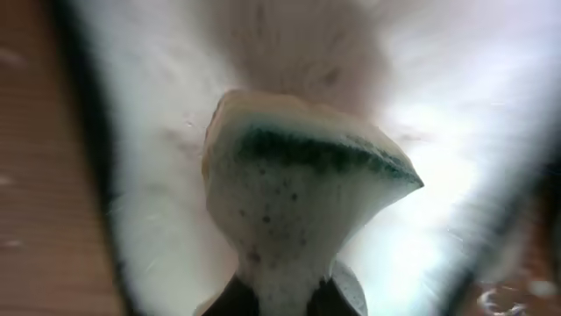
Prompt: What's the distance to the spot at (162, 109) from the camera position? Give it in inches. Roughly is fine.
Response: 4 inches

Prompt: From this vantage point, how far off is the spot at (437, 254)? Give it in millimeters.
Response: 147 millimeters

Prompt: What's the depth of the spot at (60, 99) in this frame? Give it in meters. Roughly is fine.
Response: 0.14 meters

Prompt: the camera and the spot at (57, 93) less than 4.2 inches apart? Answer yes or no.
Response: no

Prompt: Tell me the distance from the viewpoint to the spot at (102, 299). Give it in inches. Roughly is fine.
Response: 9 inches

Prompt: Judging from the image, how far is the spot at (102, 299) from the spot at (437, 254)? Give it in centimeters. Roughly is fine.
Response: 24 centimeters

